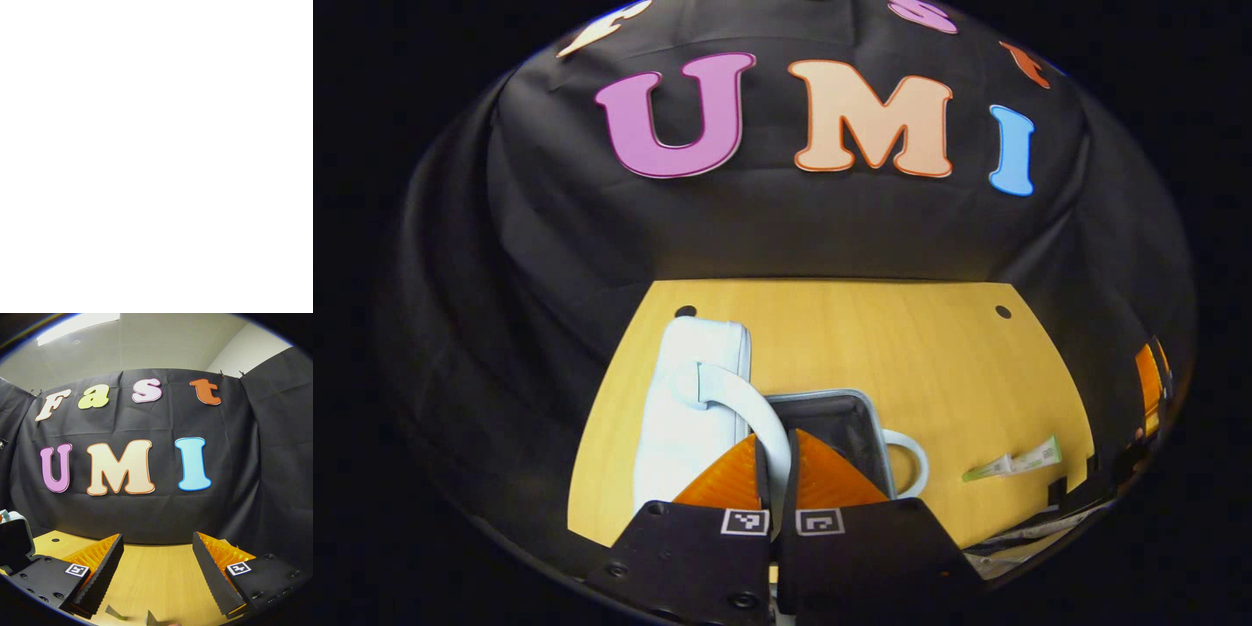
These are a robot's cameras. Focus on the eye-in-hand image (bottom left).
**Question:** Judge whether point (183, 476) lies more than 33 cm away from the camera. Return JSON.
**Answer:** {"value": true}

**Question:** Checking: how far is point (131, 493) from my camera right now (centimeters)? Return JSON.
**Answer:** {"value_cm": 67.0}

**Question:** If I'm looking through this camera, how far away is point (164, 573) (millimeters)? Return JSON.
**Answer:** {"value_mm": 403}

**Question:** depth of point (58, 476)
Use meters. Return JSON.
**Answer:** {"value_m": 0.662}

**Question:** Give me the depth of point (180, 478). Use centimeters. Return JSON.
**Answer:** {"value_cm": 68.2}

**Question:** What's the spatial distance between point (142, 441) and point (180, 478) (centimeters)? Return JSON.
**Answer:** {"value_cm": 29.5}

